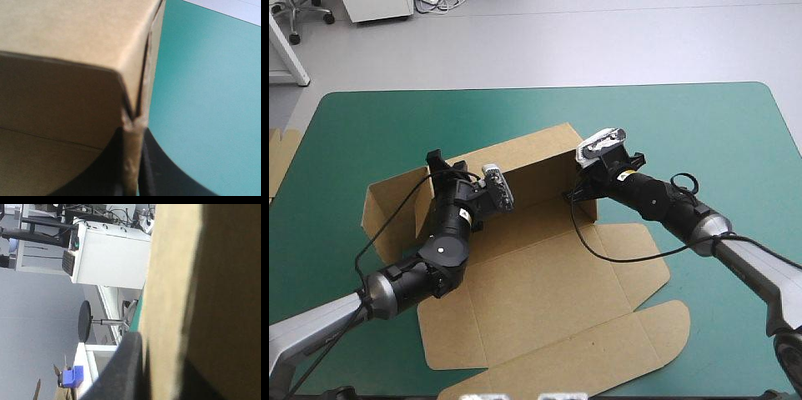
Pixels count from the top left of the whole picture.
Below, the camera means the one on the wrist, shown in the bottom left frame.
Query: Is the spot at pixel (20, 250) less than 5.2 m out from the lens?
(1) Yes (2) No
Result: 1
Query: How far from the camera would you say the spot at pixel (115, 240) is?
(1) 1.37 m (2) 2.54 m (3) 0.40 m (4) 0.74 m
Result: 2
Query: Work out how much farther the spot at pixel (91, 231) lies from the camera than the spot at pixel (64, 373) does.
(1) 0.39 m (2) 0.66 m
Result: 1
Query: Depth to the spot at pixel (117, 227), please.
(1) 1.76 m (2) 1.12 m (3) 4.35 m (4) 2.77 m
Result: 4
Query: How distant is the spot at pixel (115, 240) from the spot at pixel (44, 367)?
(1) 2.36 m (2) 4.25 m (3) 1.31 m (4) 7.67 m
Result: 3
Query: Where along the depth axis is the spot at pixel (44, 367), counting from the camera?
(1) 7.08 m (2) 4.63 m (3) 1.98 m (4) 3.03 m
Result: 4
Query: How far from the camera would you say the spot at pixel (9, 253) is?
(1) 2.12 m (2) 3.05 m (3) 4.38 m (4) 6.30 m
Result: 2
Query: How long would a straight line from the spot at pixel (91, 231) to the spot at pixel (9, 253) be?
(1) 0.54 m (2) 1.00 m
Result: 2
